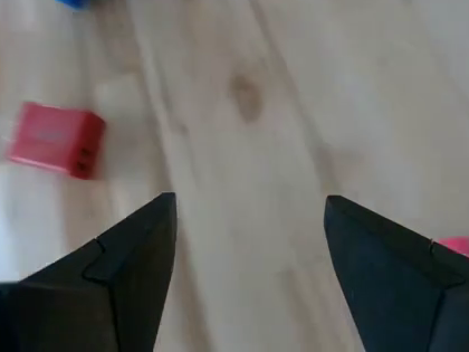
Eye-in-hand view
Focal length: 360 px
length (the red block): 6 centimeters
the red block breadth: 4 centimeters
